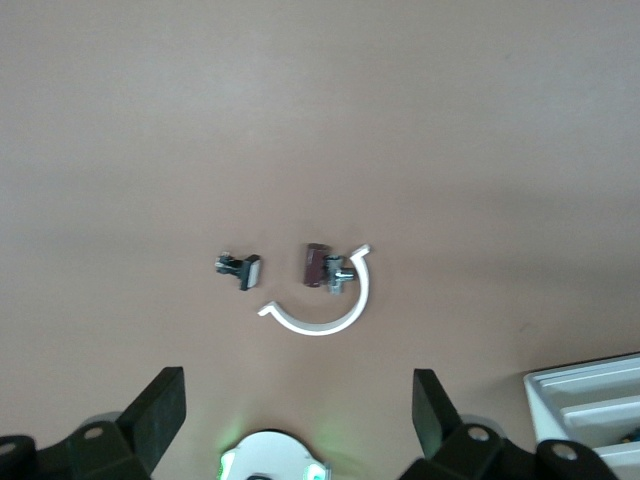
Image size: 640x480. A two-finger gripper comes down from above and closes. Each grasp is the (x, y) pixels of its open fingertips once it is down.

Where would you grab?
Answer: [[236, 250], [247, 294]]

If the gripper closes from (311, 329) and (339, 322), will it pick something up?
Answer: No

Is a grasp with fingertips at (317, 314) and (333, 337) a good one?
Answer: Yes

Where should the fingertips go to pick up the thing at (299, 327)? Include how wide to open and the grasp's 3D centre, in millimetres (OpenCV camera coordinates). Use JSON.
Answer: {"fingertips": [[334, 307], [348, 331]], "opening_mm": 46, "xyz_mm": [29, 118, 608]}

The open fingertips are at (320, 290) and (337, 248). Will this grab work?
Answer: Yes

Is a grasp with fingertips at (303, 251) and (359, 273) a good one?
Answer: No

